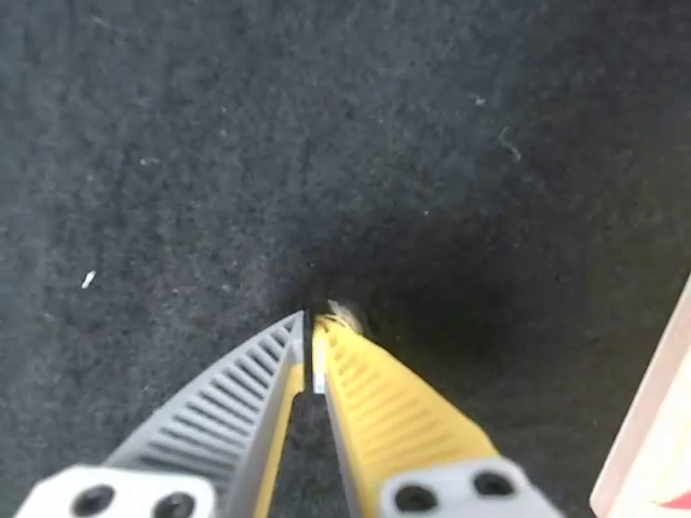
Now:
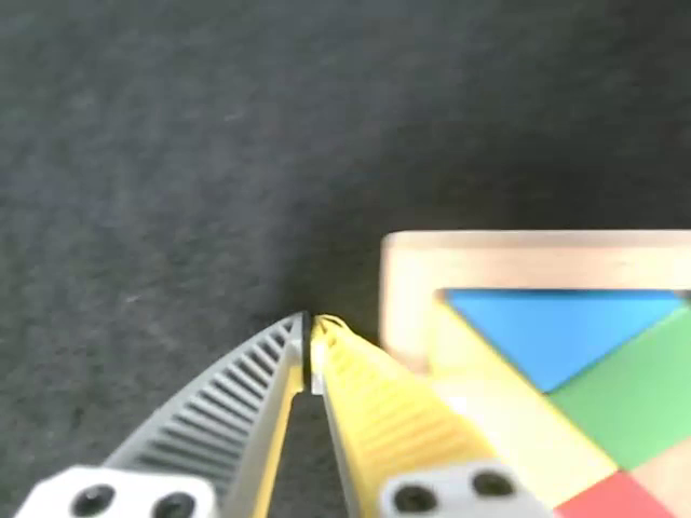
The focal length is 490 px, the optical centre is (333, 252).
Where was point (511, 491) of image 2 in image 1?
on the gripper
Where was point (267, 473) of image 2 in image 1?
on the gripper
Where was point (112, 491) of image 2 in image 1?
on the gripper
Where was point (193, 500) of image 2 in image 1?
on the gripper
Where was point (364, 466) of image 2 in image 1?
on the gripper
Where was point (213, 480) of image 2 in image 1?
on the gripper
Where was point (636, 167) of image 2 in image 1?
out of view
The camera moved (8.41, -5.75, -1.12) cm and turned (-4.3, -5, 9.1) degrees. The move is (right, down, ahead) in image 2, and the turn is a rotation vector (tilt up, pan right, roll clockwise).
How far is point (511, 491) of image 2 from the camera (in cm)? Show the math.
Match in image 1: it moves with the camera, so can't triangulate
Estimated depth ≈ 7.3 cm
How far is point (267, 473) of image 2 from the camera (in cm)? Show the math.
Match in image 1: it moves with the camera, so can't triangulate
Estimated depth ≈ 9.1 cm
